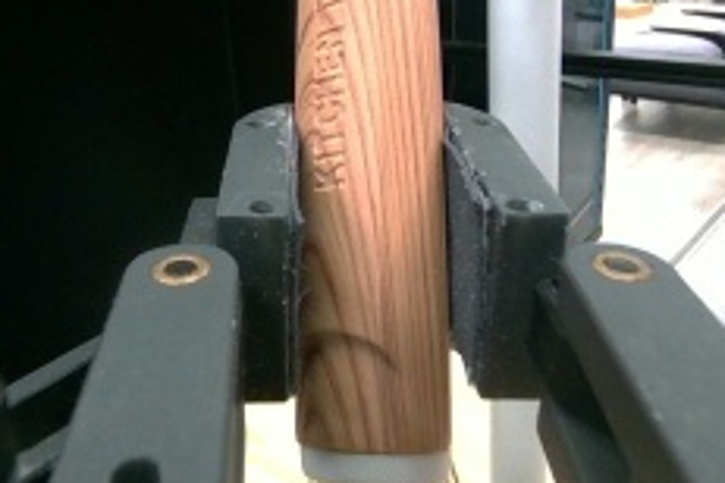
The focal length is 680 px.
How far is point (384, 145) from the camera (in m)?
0.093
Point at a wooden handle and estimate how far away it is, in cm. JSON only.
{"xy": [375, 399], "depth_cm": 8.6}
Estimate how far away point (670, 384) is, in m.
0.057
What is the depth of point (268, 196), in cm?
8.0
